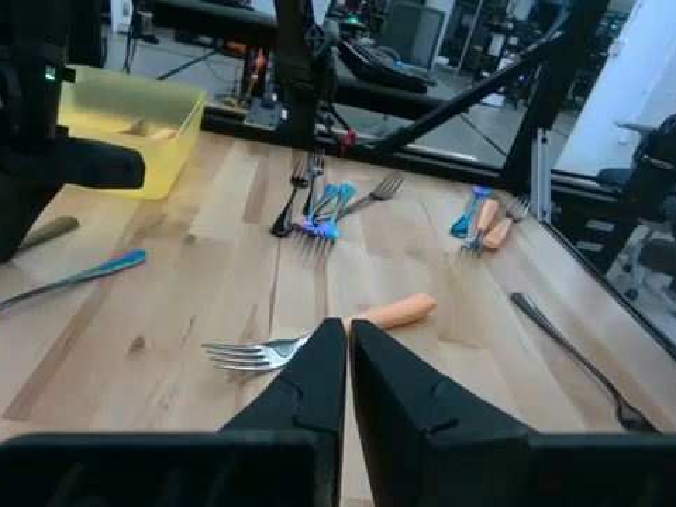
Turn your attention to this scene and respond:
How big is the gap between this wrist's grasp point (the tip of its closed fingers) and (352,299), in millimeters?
282

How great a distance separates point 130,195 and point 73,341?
0.707 feet

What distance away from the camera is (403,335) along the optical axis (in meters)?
0.363

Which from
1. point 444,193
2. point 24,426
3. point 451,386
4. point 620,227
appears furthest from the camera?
point 620,227

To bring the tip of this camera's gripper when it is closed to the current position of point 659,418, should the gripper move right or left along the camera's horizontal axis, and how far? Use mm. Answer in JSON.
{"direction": "right", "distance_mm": 235}

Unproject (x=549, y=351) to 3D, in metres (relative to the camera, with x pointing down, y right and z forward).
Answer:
(0.082, 0.177, 0.393)

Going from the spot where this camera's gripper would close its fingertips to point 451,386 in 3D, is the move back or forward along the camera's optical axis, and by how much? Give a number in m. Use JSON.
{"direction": "back", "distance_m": 0.038}

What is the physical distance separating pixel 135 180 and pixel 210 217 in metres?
0.142

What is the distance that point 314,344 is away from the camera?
89mm

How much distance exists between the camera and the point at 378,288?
0.416 m

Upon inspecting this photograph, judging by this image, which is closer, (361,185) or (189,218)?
(189,218)

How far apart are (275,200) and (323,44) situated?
0.258 meters

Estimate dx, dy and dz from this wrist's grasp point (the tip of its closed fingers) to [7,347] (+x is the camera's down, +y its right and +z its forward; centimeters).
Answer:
(3.6, -20.2, 15.0)

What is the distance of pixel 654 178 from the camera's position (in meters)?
0.786

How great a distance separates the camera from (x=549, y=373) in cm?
36.6

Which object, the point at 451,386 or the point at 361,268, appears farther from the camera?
the point at 361,268

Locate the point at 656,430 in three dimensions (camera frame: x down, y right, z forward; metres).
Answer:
(0.126, 0.227, 0.338)

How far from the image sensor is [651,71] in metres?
3.440

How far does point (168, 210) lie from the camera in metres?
0.448

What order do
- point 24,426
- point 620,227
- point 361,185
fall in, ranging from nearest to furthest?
point 24,426 → point 361,185 → point 620,227

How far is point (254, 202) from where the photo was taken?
20.22 inches

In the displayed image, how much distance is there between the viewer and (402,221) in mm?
562

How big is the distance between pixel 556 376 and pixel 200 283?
0.289m

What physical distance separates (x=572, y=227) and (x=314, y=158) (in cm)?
46.3

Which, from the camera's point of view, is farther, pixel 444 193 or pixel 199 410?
pixel 444 193

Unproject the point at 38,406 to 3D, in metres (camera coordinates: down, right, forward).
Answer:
(0.082, -0.161, 0.232)
